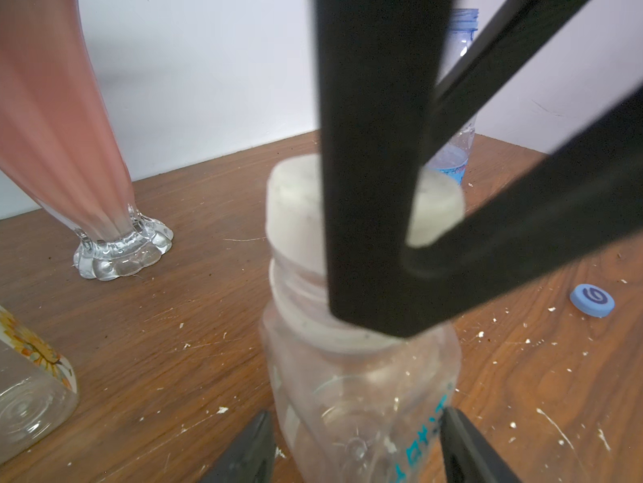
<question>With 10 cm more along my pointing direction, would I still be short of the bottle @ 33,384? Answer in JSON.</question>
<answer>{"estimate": false}</answer>
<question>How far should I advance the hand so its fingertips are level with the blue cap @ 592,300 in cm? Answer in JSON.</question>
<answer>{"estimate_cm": 14.9}</answer>
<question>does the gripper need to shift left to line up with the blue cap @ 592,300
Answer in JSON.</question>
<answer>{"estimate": false}</answer>
